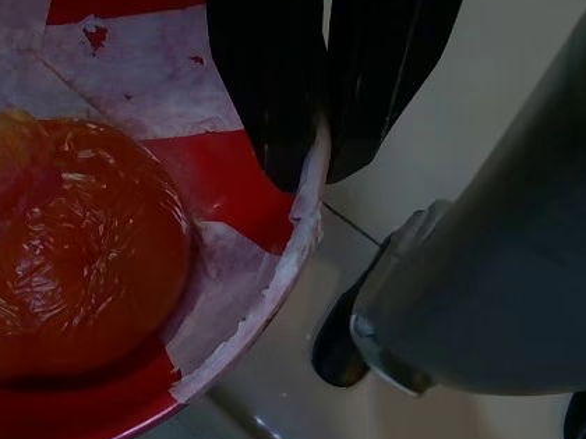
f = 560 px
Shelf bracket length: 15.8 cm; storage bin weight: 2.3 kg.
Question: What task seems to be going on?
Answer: The gripper seems to be gripping the rim of a red container with whitish strips on it.

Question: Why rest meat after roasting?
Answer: Resting lets the juices settle back through the meat so that fewer run out when it is cut.

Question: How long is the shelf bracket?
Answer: The shelf bracket is 15.8 cm long.

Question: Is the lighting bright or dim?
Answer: Dim

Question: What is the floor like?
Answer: The floor is pale and smooth, with a thin dark line like a tile joint.

Question: camera to the surface at (x=296, y=257) distance pls
Answer: 0.087 metres

Question: whats closer to the camera the surface at (x=317, y=167) or the wrapped orange-red fruit located at (x=46, y=248)
Answer: the surface at (x=317, y=167)

